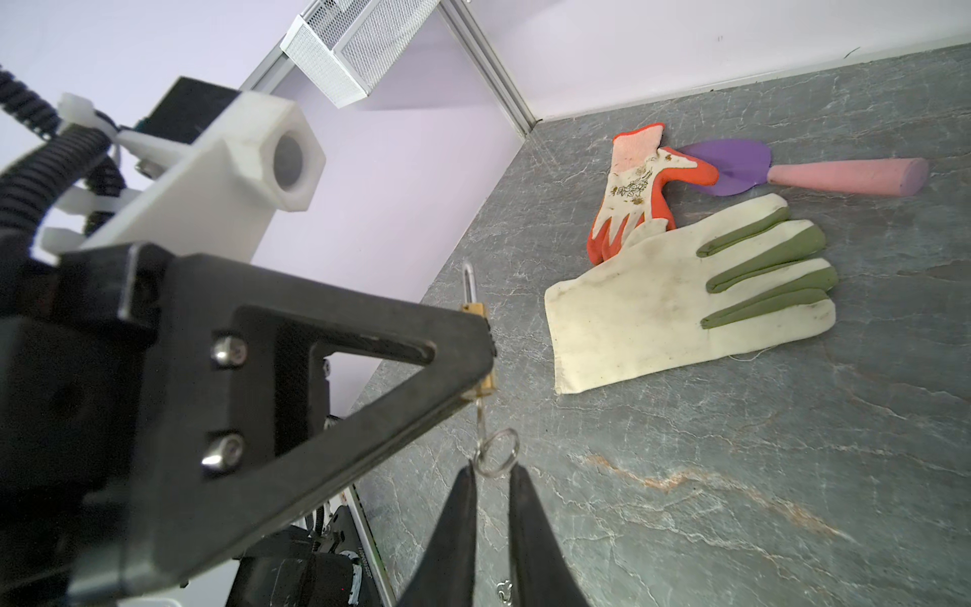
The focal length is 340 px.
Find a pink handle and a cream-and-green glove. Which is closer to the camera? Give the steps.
Pink handle: at (891, 175), depth ≈ 25.0 cm
Cream-and-green glove: at (709, 289), depth ≈ 31.9 cm
Comparison: 25.0 < 31.9
Answer: pink handle
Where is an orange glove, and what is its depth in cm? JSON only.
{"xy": [645, 167], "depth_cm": 43.2}
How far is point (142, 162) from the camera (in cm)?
11.5
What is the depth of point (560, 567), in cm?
6.2
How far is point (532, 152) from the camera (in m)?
0.679
